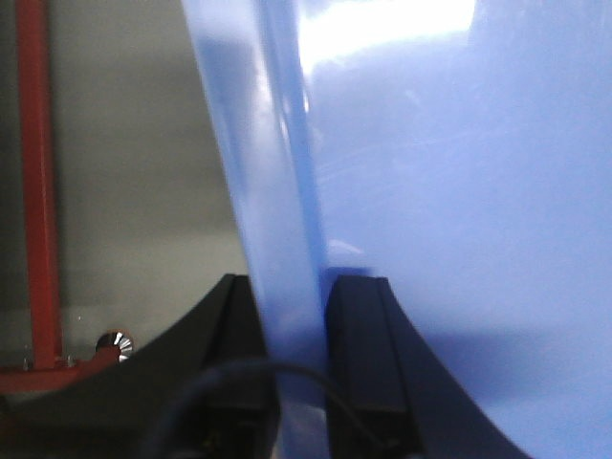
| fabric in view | False. |
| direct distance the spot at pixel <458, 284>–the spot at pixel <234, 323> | 8.0 cm. |
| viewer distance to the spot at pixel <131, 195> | 93.7 cm. |
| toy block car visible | False. |
